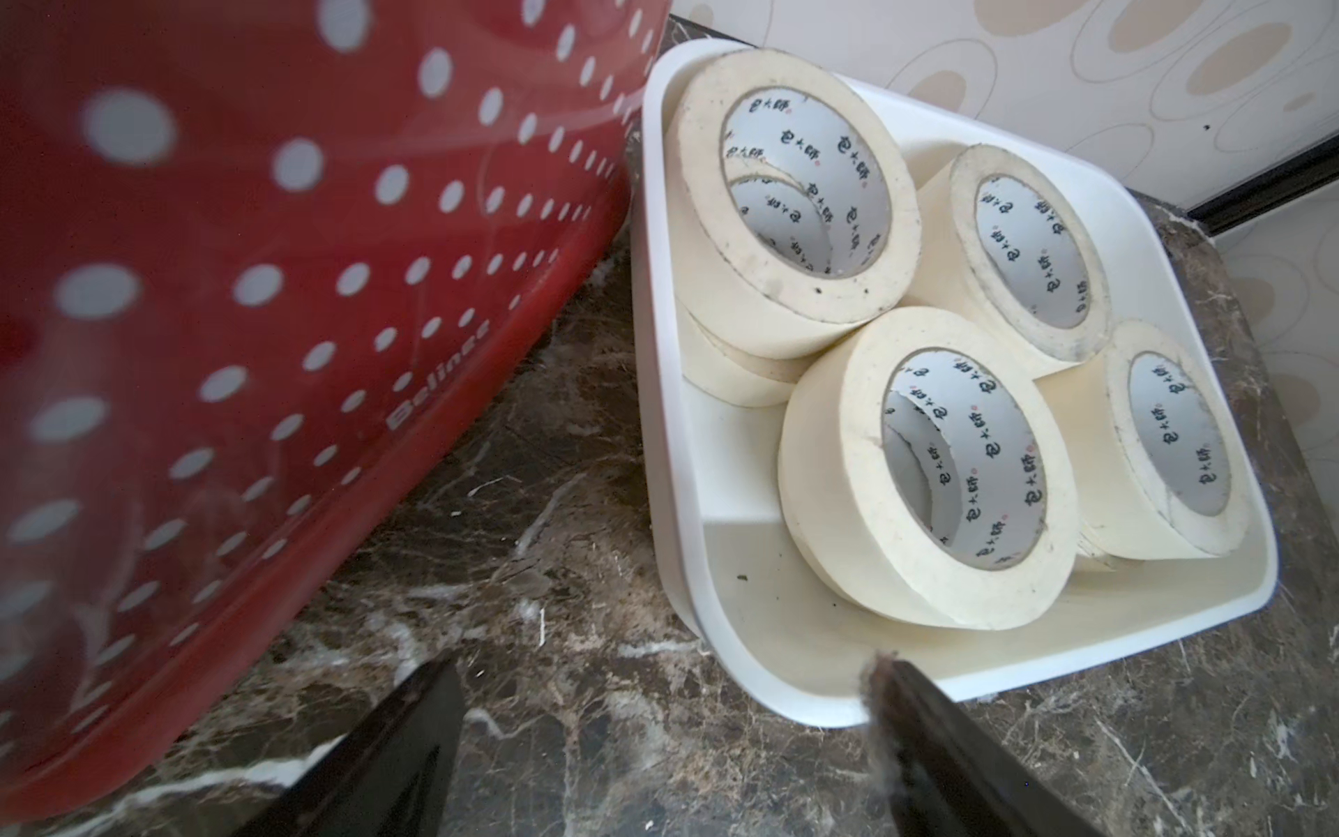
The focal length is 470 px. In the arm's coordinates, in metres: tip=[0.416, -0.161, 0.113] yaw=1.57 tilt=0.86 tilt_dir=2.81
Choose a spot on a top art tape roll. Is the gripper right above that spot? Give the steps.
Top art tape roll: pixel (802, 248)
Where the gripper would land: (575, 637)
Error right in the image ~ 0.089 m
Error up in the image ~ 0.159 m
Image right, in the arm's axes = (cos(yaw), sin(yaw)) = (cos(1.57), sin(1.57)) = (0.001, 1.000)
Image up, in the arm's axes = (-sin(yaw), cos(yaw)) = (-1.000, 0.001)
Move = error right * image right + error up * image up = 0.089 * (0.001, 1.000) + 0.159 * (-1.000, 0.001) = (-0.159, 0.089) m
Goal = tip + move = (0.416, -0.161) + (-0.159, 0.089) = (0.257, -0.072) m
Distance to move = sqrt((-0.159)**2 + 0.089**2) = 0.182 m
Lined up (within 0.02 m)? 0.182 >= 0.02, so no
